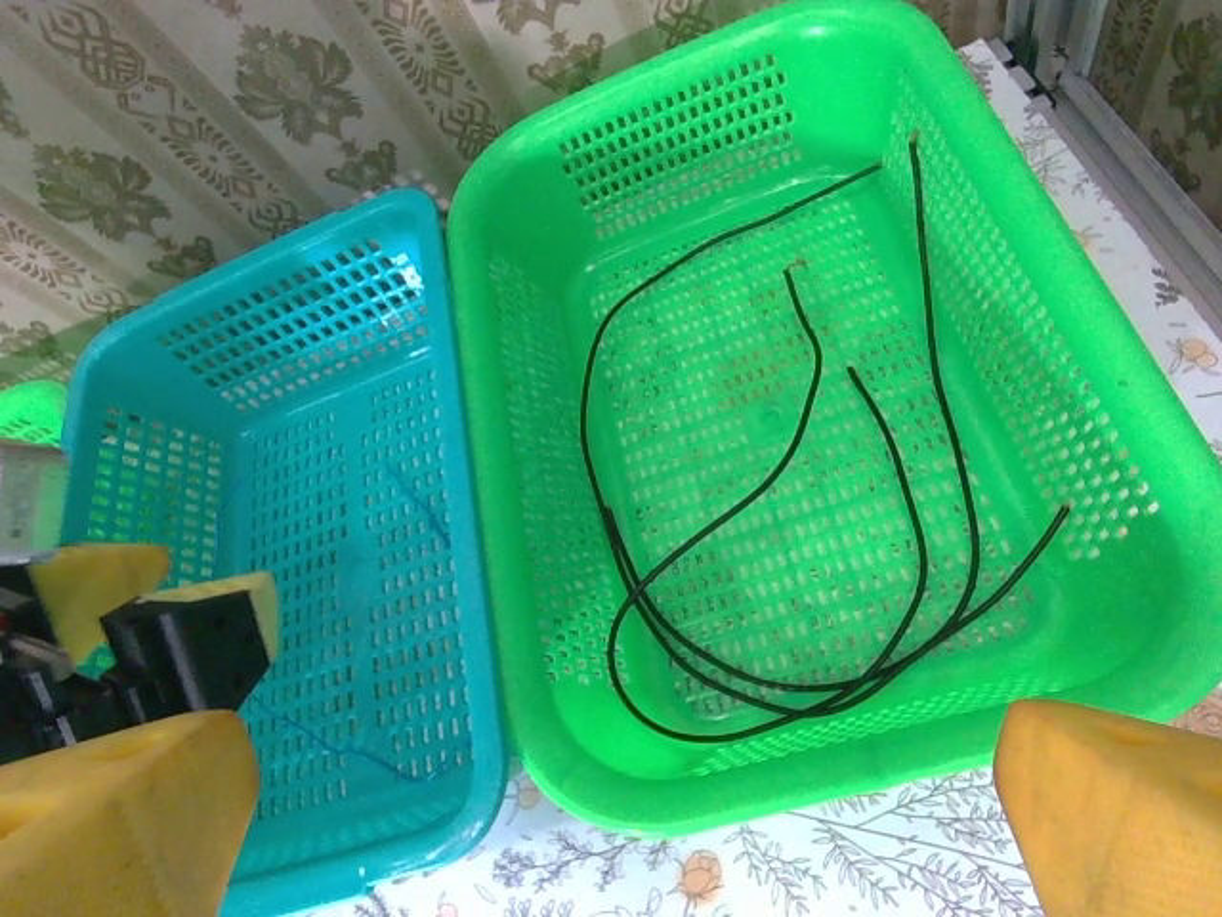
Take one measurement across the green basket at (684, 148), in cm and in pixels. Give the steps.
Physical size ~ 26.3 cm
Edge pixels: (477, 479), (1130, 326)
Size in pixels = sqrt((1130 - 477)**2 + (479 - 326)**2) = 671 px
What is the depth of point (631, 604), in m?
0.375
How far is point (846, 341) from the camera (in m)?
0.407
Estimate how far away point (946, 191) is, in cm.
35.5
